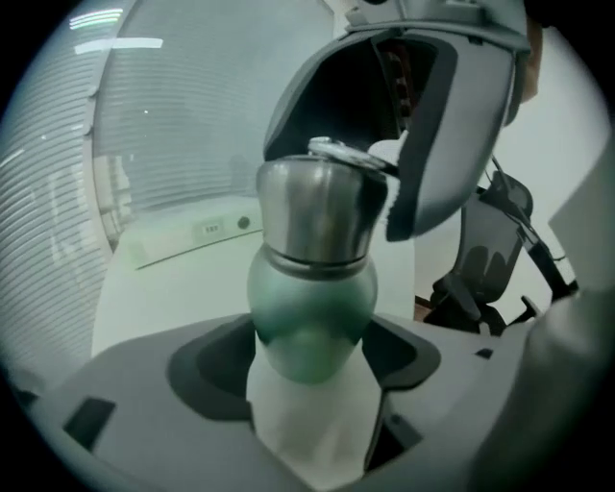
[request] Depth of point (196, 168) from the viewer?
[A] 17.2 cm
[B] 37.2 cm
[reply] [B]
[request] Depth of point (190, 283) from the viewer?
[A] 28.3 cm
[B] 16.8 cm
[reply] [B]
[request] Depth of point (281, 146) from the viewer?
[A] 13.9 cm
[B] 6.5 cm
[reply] [B]
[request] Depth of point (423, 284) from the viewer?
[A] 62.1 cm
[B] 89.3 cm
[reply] [B]
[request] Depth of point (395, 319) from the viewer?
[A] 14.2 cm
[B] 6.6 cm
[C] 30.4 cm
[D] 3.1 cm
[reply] [B]
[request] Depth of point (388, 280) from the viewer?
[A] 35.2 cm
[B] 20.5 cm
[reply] [B]
